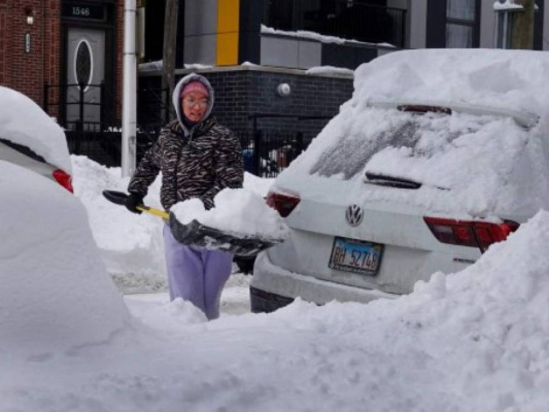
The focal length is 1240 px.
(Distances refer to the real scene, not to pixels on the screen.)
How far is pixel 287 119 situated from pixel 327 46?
2.17m

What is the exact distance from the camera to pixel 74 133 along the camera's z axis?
75.8 feet

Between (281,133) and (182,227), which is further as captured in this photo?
(281,133)

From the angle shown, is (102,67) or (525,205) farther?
(102,67)

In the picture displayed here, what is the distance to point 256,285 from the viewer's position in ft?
22.1

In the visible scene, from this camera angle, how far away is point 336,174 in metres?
6.38

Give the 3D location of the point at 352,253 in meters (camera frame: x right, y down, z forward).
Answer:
(0.39, 0.24, 6.13)

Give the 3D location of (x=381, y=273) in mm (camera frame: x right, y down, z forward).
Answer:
(518, 328, 6008)

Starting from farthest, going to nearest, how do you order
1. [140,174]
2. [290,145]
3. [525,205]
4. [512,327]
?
[290,145] > [140,174] > [525,205] > [512,327]

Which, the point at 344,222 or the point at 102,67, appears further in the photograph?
the point at 102,67

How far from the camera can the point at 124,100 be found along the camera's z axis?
15914 millimetres

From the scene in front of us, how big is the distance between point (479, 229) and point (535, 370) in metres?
1.40

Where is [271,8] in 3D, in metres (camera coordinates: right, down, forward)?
(-0.05, -4.29, 26.86)

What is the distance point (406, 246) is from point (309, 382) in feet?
6.41

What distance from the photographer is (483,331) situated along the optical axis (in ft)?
15.1

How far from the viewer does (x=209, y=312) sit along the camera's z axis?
718cm

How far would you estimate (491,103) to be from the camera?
20.0ft

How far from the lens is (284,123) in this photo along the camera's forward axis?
1033 inches

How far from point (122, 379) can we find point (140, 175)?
13.1ft

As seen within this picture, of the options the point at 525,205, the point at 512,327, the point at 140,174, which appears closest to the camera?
the point at 512,327

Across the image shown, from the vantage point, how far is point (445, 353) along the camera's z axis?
4.47 m

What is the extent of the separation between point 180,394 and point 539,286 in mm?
1713

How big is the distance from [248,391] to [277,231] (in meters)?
2.20
